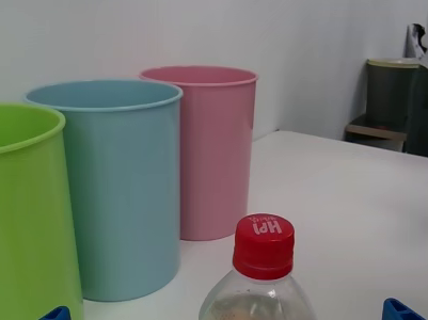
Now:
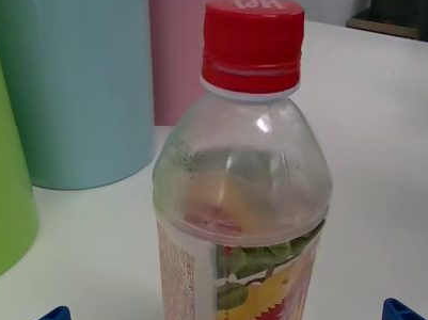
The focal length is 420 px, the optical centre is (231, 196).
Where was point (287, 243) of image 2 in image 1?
out of view
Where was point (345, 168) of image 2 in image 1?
[341, 280]
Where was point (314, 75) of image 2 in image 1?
[314, 189]
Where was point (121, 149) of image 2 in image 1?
[153, 268]
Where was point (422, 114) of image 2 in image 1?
[408, 227]
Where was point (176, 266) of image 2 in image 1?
out of view
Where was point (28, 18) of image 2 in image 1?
[92, 175]
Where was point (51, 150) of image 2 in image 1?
[98, 270]
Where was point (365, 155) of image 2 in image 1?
[359, 267]
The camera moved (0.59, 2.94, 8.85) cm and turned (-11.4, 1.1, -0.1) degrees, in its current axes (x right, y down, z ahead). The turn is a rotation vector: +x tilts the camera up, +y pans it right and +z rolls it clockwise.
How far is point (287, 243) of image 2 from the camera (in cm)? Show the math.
Same point in image 1: out of view, so can't triangulate
Depth ~ 14.1 cm
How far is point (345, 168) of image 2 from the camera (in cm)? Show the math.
Same point in image 1: (341, 280)
Lens distortion: small
With the camera's turn undone = (341, 280) rotated by (11.4, -1.1, 0.1) degrees = (330, 195)
Disparity in y = 195 - 168 = 27 px
Pixels from centre = 195 - 196 = -1 px
Depth = (focal length * move down - pixels from centre * move ahead) / disparity = (420 * 2.94 - (-1) * 8.85) / 27 = (1234.8 - (-8.85)) / 27 = 1243.65 / 27 = 46.1 cm
